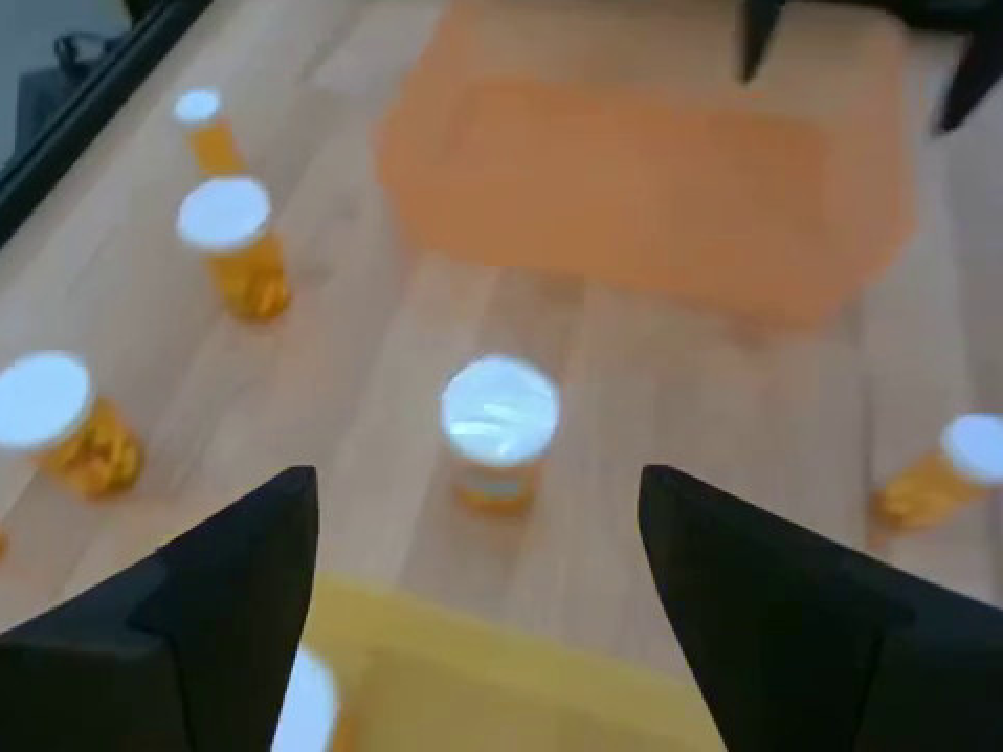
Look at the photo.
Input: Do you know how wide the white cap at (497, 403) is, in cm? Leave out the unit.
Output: 4.3
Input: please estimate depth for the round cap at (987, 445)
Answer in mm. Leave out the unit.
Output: 242
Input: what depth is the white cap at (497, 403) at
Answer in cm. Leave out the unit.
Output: 25.8
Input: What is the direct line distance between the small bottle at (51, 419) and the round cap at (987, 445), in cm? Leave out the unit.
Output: 35.1
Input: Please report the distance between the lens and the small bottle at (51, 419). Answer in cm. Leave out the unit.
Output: 26.7
